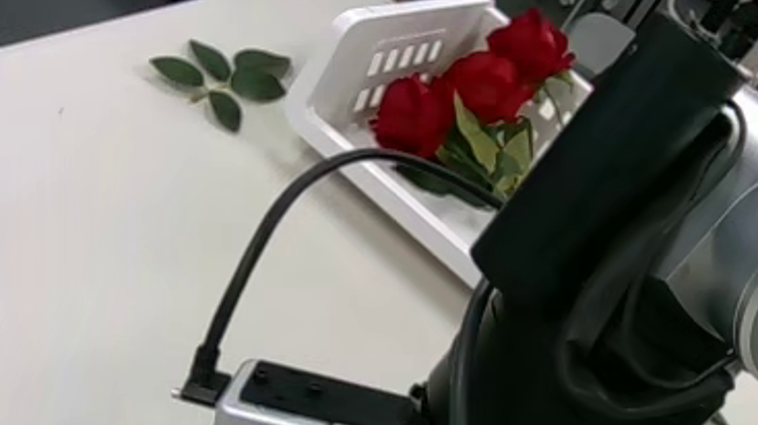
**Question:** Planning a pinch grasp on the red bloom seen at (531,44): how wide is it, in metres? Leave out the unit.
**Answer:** 0.064

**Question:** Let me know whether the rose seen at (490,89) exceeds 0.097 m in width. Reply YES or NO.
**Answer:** NO

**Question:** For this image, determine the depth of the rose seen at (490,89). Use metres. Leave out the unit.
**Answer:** 0.734

